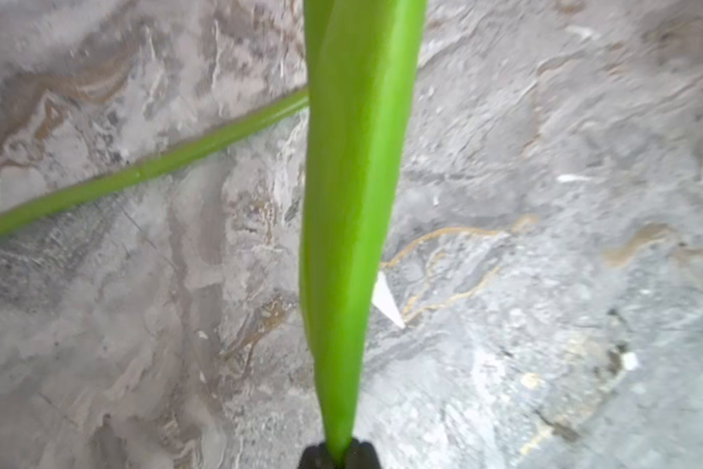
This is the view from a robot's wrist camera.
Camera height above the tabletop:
0.152 m
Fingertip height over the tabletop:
0.053 m
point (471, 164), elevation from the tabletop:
0.000 m
